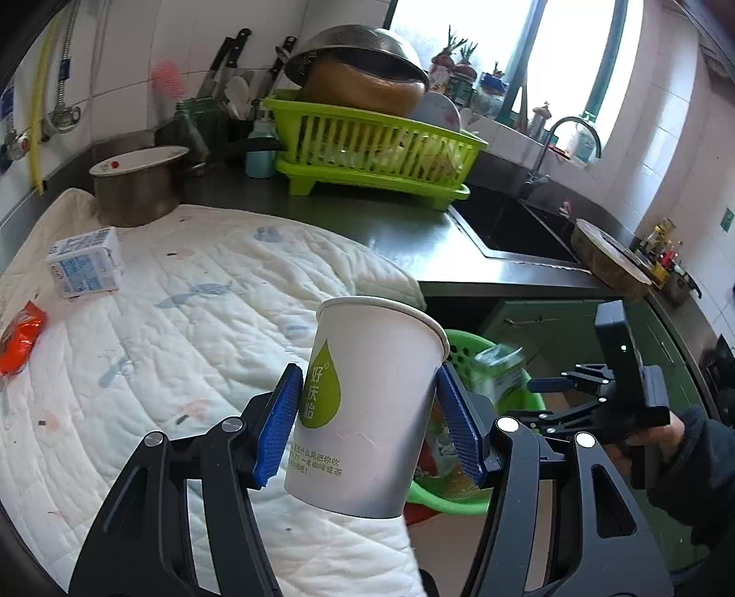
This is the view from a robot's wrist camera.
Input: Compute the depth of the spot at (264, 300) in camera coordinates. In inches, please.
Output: 11.1
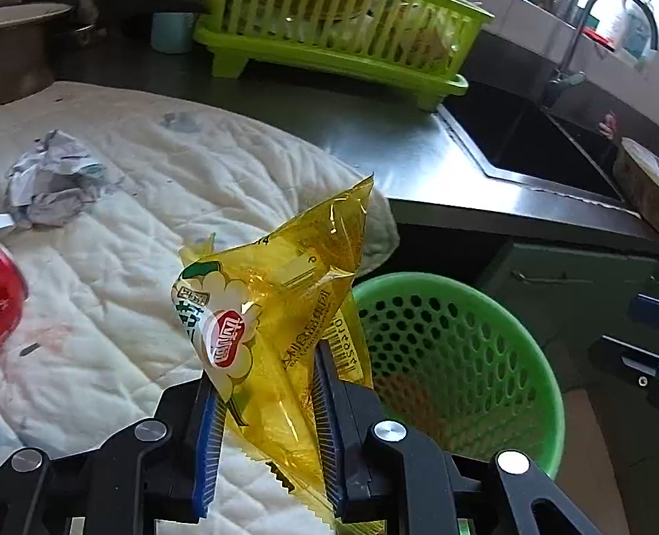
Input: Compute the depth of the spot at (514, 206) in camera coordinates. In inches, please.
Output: 18.3
